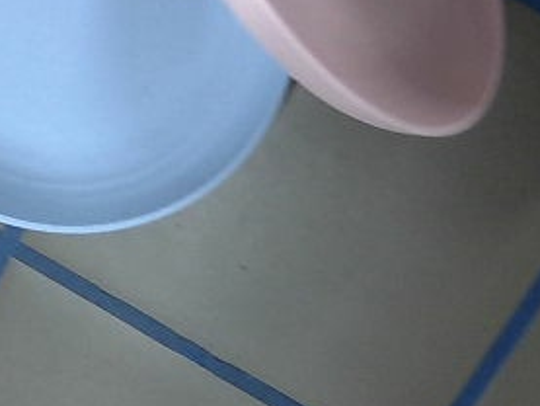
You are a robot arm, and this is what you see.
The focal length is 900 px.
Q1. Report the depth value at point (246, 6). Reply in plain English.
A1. Close to 26.1 cm.

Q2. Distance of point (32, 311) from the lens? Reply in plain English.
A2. About 47.4 cm from the camera.

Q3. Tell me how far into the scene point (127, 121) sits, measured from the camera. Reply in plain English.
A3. 40.9 cm.

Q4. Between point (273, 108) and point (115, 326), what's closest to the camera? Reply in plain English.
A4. Point (273, 108).

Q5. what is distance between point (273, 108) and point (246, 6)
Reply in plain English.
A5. Estimated: 12.3 cm.

